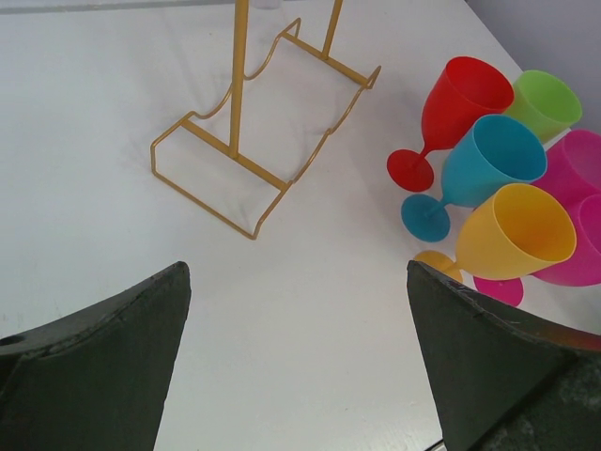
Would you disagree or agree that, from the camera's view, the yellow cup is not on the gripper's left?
agree

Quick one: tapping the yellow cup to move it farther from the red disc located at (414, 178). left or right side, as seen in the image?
left

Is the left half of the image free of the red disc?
yes

